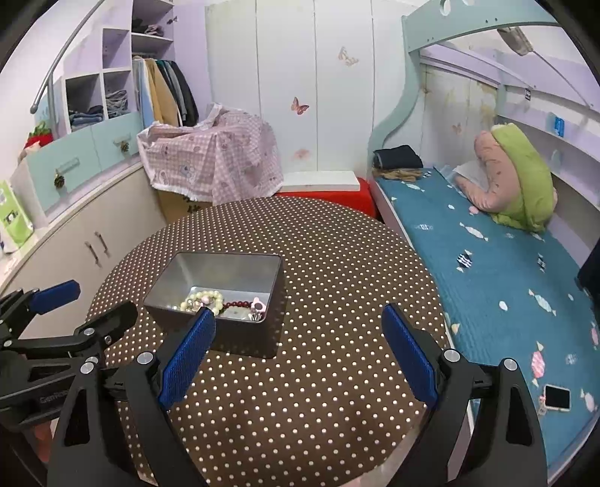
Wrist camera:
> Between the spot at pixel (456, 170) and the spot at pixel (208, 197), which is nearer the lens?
spot at pixel (208, 197)
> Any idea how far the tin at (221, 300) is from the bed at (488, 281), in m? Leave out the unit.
0.878
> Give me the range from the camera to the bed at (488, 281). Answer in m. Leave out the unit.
0.630
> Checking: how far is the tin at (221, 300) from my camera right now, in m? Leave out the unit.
0.284
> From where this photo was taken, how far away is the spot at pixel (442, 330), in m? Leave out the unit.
0.228
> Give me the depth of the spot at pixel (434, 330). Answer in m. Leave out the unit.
0.231
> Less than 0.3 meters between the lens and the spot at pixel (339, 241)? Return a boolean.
False
